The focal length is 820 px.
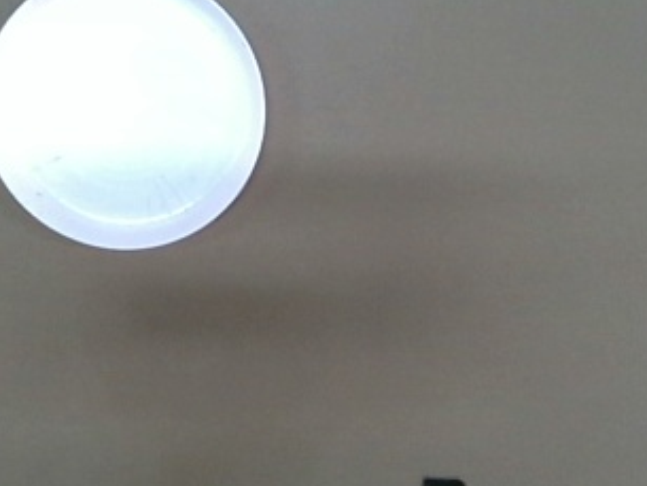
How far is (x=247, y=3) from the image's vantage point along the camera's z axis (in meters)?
0.527

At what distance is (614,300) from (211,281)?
28.6cm

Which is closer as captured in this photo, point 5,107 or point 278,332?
point 5,107

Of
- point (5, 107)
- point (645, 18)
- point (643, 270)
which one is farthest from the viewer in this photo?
point (643, 270)

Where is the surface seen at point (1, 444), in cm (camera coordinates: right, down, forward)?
(-23.6, 14.8, 58.7)

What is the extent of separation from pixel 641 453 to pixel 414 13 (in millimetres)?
364

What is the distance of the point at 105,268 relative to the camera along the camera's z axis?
56.2cm

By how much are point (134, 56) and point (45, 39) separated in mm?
59

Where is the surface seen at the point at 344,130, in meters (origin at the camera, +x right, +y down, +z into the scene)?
(0.013, -0.076, 0.556)

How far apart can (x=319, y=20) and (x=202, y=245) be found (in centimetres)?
17.1

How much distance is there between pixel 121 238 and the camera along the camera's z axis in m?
0.546

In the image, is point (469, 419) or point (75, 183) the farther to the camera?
point (469, 419)

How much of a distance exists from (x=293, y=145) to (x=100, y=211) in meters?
0.139

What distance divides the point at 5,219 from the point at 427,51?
308mm

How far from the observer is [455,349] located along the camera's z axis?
1.979ft

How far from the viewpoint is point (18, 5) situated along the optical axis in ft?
1.678

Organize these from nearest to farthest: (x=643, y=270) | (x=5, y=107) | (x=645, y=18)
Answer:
(x=5, y=107)
(x=645, y=18)
(x=643, y=270)

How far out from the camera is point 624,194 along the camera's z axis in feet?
1.929

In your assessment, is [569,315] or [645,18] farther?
[569,315]

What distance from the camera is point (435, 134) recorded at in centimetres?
56.3

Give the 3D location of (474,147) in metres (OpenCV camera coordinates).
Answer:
(0.101, -0.065, 0.568)

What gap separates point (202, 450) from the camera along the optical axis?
23.76 inches

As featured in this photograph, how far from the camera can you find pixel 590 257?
59.7cm
